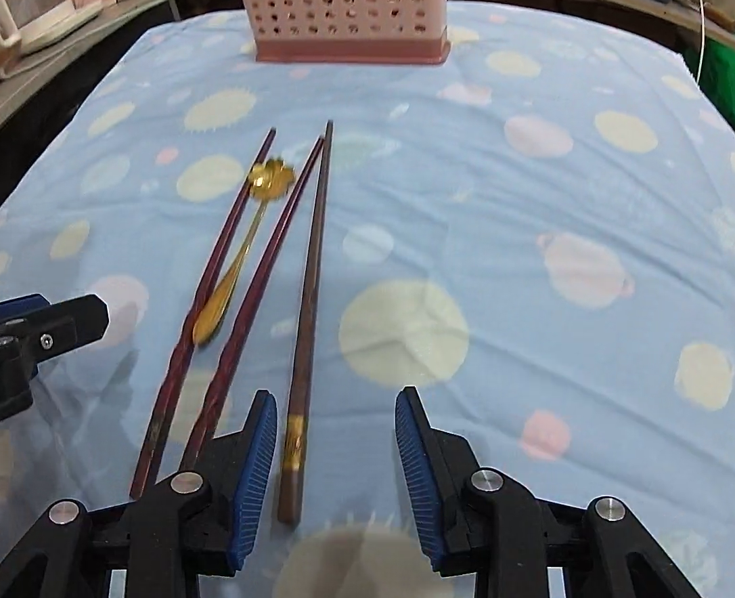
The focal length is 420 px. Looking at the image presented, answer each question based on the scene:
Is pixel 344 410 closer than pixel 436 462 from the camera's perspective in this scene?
No

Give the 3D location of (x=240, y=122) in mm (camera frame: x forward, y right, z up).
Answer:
(284, -93, 132)

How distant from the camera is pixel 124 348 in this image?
0.177m

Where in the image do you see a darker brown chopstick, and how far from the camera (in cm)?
(310,278), 19.2 cm

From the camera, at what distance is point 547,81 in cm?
29.1

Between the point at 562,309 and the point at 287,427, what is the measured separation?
0.411ft

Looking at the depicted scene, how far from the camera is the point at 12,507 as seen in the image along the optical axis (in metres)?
0.128

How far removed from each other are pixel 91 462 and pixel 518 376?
0.184 m

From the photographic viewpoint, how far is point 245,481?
0.260 ft

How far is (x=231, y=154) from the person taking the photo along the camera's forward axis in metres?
0.259

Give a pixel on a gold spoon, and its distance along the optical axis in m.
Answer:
[226,285], 0.193 m

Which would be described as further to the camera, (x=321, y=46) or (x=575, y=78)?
(x=321, y=46)

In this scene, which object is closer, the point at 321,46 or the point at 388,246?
the point at 388,246

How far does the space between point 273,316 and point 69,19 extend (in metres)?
0.657

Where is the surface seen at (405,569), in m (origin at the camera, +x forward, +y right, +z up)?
(0.119, 0.014, -0.090)

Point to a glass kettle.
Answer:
(30,1)

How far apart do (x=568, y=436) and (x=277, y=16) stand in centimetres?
38.4

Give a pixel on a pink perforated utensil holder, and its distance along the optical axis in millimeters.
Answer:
(341, 1), 283 millimeters

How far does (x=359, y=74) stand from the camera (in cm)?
31.0

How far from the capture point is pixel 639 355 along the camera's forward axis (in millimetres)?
155

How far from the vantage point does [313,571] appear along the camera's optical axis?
120 mm
